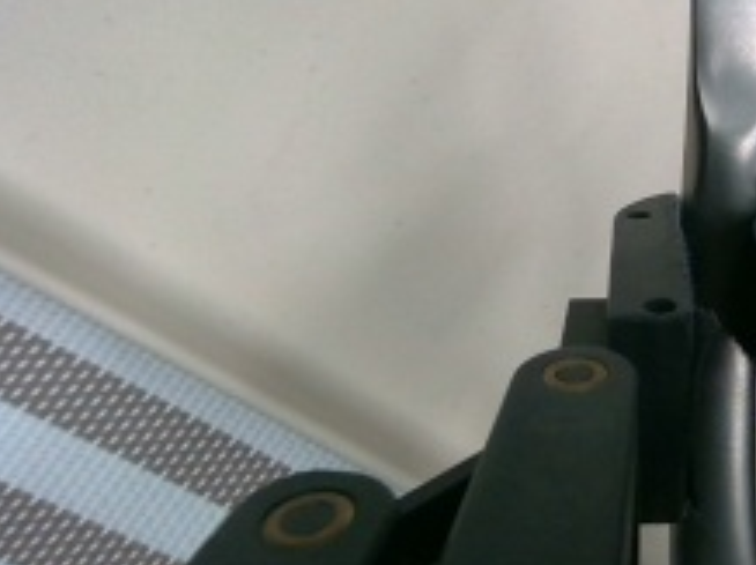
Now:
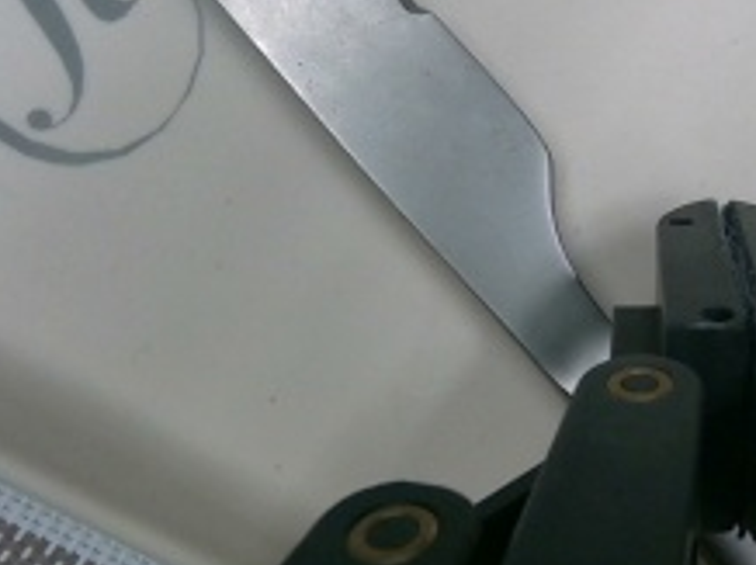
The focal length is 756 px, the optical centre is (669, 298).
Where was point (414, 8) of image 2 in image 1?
out of view
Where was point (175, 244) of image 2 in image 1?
[55, 54]
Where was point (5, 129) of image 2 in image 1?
out of view
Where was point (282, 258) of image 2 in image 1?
[154, 77]
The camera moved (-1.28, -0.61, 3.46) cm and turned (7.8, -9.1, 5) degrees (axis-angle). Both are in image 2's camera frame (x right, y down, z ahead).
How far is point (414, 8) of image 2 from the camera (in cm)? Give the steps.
Match in image 1: out of view, so can't triangulate
Estimated depth ≈ 10.2 cm
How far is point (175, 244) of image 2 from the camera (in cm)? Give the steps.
Match in image 1: (55, 54)
Lens distortion: too large to triangulate
Estimated depth ≈ 9.5 cm
